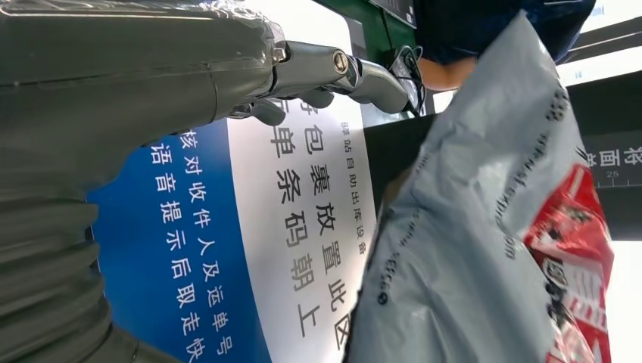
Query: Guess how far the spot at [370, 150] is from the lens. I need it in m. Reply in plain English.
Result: The spot at [370, 150] lies at roughly 0.413 meters from the camera.
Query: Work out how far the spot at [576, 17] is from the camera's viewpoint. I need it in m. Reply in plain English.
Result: Measured from the camera, the spot at [576, 17] is 0.763 meters away.
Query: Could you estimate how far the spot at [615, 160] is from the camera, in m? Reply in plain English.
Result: From where the picture was taken, the spot at [615, 160] is about 0.280 meters away.
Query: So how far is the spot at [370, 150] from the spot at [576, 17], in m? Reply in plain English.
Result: The spot at [370, 150] and the spot at [576, 17] are 0.734 meters apart.
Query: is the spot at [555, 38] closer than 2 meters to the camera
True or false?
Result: true
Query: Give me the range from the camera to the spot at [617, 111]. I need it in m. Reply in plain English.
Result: The distance between the lens and the spot at [617, 111] is 0.274 meters.
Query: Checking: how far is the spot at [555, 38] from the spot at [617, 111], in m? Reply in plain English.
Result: As the crow flies, the spot at [555, 38] to the spot at [617, 111] is 0.683 meters.
